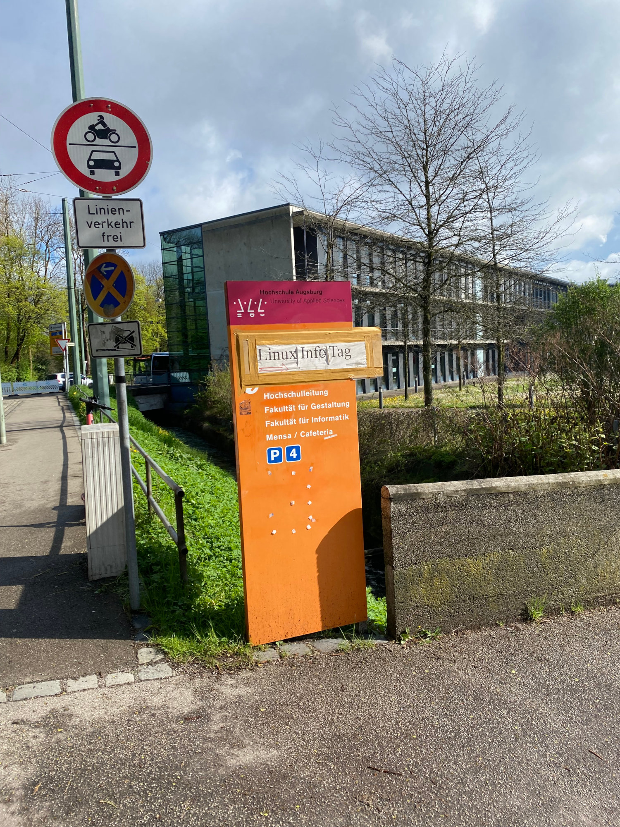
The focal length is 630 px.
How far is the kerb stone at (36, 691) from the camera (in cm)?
364.5
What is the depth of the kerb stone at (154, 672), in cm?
382.6
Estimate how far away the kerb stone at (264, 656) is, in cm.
402.0
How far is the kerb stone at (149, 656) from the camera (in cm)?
402.7
